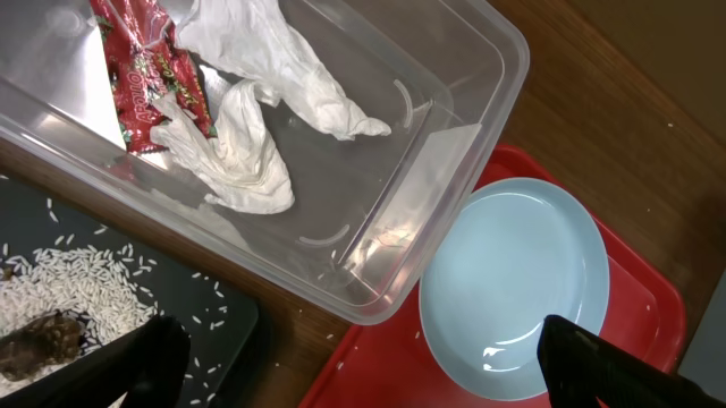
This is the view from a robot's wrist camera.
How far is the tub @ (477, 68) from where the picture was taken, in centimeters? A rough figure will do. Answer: 24 centimeters
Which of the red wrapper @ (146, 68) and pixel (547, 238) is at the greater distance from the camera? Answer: pixel (547, 238)
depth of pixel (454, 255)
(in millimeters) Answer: 304 millimeters
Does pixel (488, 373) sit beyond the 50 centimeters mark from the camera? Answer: no
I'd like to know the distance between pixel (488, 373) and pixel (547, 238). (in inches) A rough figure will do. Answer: 5 inches
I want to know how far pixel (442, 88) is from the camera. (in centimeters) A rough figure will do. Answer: 29 centimeters
